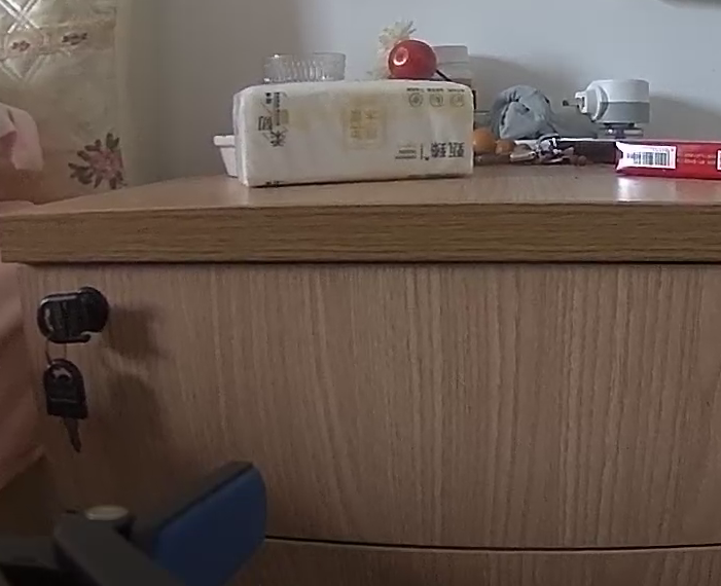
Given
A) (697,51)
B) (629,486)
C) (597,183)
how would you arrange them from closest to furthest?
(629,486) < (597,183) < (697,51)

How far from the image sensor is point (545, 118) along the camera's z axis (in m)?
0.640

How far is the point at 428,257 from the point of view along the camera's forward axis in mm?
318

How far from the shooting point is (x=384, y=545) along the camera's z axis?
0.364 meters

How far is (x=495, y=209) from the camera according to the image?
0.307 m

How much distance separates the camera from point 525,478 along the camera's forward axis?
33.9cm

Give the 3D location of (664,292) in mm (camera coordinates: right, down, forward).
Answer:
(128, 0, 307)

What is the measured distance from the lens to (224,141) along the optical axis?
1.776 feet

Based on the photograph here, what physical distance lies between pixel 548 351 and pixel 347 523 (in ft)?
0.432

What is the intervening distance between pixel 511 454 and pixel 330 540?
0.341 feet

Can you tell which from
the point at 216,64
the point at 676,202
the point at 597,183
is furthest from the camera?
the point at 216,64

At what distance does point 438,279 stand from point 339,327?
0.050 metres

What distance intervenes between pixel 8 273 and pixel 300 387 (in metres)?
0.279

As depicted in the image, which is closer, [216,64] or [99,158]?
[99,158]

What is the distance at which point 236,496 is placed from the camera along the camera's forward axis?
0.399ft

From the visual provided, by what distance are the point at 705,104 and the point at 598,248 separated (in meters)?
0.482

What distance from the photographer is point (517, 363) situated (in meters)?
0.328

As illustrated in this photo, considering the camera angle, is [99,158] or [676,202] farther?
[99,158]

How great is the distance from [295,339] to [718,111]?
1.790 ft

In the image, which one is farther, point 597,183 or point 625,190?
point 597,183

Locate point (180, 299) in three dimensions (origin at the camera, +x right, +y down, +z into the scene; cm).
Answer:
(-8.5, 0.3, 35.5)

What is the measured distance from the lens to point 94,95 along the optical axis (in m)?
0.682

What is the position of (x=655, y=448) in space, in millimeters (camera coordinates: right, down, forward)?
(131, 71, 322)
